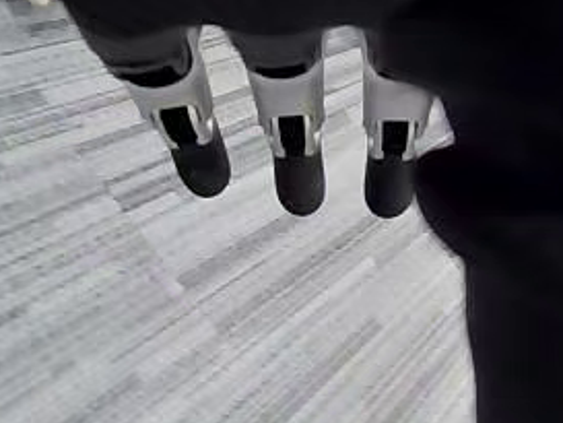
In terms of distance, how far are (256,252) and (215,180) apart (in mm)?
601

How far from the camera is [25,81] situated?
2.349 feet

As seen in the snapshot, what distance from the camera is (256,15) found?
0.08 metres

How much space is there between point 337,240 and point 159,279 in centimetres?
27.7

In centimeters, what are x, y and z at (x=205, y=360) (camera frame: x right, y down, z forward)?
(-8.3, 16.2, 66.8)

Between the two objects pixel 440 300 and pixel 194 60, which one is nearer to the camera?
pixel 194 60

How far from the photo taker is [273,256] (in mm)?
786

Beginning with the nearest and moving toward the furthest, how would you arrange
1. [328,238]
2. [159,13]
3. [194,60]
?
[159,13] < [194,60] < [328,238]

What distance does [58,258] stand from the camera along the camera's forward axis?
2.091 ft

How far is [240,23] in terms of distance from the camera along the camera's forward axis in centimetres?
8.1

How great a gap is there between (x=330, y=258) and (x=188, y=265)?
0.696 feet

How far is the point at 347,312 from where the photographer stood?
0.81 m

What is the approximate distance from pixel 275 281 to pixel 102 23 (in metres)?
0.69

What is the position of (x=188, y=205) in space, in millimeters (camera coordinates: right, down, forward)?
(-109, -5, 754)

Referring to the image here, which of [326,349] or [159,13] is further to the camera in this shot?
[326,349]

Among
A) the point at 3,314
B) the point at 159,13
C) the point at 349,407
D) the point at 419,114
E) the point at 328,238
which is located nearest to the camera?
the point at 159,13

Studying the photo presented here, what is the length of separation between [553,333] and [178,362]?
0.62m

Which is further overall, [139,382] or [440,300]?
[440,300]

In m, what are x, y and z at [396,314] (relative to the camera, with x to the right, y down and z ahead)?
(0.163, 0.146, 0.862)

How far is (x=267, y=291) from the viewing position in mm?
758

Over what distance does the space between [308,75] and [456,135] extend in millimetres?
80

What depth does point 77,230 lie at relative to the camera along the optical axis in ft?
2.17

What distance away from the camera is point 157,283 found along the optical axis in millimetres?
682
